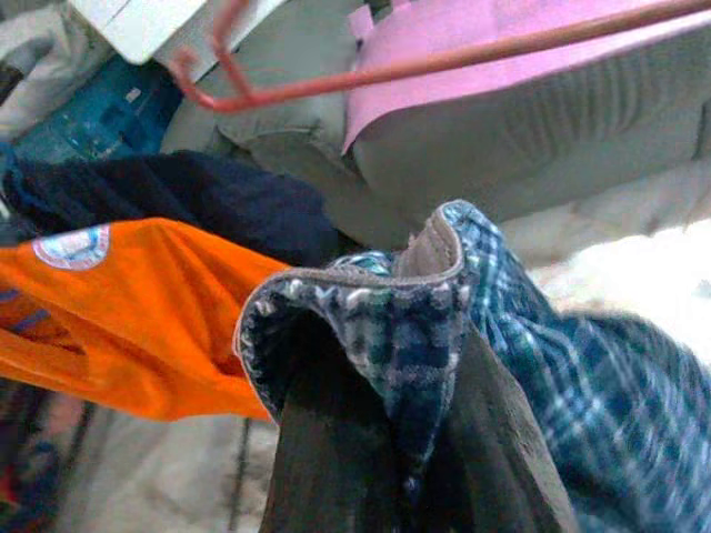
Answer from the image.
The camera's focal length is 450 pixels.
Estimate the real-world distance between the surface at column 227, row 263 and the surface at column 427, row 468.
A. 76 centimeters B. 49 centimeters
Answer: B
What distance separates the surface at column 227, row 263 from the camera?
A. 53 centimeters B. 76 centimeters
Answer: A
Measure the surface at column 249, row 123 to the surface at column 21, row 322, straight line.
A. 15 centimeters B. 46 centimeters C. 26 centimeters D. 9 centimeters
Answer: B
